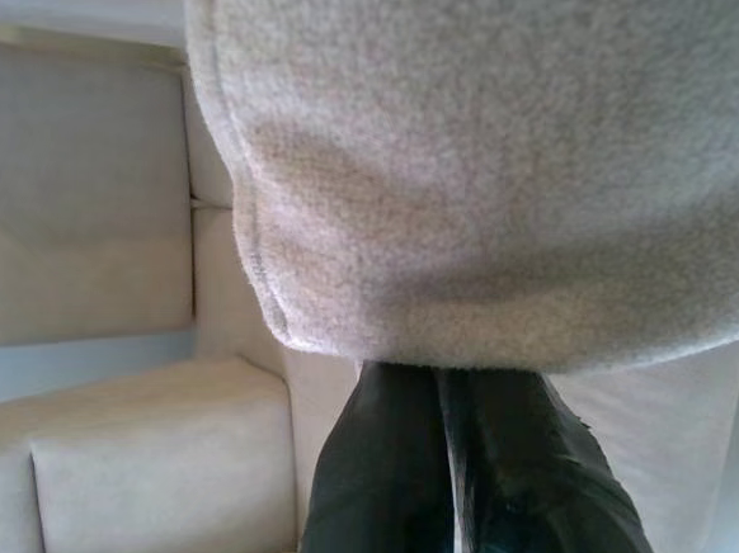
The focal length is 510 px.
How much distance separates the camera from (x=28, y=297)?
0.916 m

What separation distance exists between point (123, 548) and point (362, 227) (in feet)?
3.075

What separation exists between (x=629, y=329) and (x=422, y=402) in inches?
1.11

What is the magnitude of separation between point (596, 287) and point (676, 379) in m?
0.439

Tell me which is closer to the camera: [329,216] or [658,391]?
[329,216]

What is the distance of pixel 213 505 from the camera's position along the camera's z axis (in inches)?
32.79

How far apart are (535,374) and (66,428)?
873 mm

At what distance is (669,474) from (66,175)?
3.227 ft

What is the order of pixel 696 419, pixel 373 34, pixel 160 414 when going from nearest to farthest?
pixel 373 34, pixel 696 419, pixel 160 414

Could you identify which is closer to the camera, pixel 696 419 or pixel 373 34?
pixel 373 34

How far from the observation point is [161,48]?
929 mm

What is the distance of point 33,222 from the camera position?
0.891 metres

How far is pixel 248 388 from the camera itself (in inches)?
33.42

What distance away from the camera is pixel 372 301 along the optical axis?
0.216 feet

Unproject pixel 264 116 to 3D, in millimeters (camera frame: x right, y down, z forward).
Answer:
(-12, -19, 61)

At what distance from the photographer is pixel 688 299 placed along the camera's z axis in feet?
0.205

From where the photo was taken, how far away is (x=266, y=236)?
6.7cm

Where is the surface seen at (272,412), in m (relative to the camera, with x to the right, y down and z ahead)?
(-0.161, 0.227, 0.850)

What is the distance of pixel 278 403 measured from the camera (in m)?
0.856

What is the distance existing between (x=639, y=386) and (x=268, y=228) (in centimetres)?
46.3

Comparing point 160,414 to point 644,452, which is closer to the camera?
point 644,452

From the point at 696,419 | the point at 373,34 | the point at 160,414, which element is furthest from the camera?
the point at 160,414

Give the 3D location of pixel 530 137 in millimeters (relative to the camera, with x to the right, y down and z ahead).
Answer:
(17, -15, 55)
